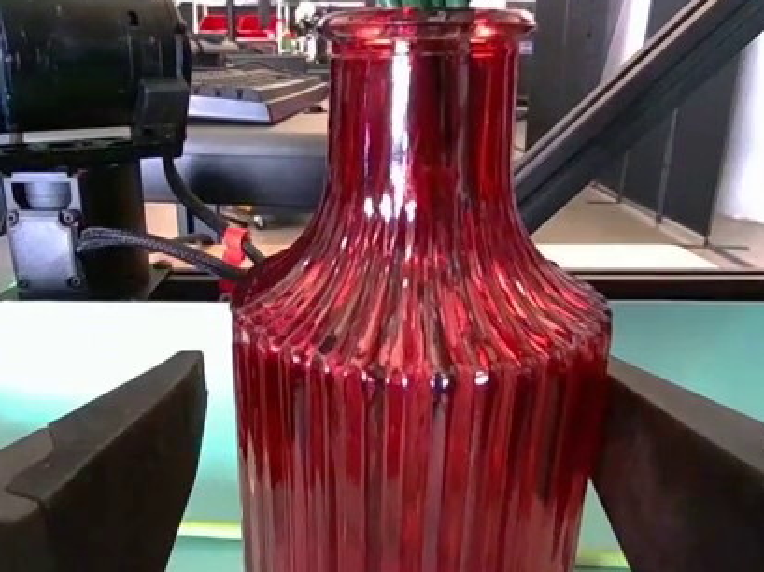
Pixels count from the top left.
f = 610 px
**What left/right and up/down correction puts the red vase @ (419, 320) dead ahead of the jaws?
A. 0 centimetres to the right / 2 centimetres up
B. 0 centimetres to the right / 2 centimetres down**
A. 0 centimetres to the right / 2 centimetres up

